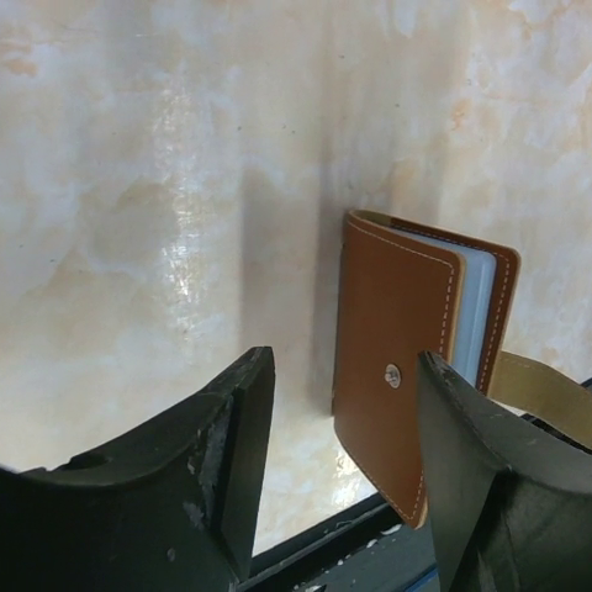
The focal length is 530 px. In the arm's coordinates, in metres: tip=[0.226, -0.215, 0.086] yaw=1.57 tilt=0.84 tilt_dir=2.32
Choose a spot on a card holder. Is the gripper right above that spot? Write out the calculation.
Card holder: pixel (402, 274)
Going straight down, the gripper lands at: (218, 297)
Offset right in the picture ~ 0.049 m
Offset up in the picture ~ 0.011 m
Picture right, in the arm's axes = (cos(yaw), sin(yaw)) = (cos(1.57), sin(1.57)) = (0.001, 1.000)
Picture up, in the arm's axes = (-sin(yaw), cos(yaw)) = (-1.000, 0.001)
Move = offset right * picture right + offset up * picture up = 0.049 * (0.001, 1.000) + 0.011 * (-1.000, 0.001) = (-0.011, 0.049) m
Target = tip + move = (0.226, -0.215) + (-0.011, 0.049) = (0.215, -0.166) m
Length of the move = sqrt((-0.011)**2 + 0.049**2) = 0.050 m
Lined up (within 0.02 m)? 0.050 >= 0.02, so no
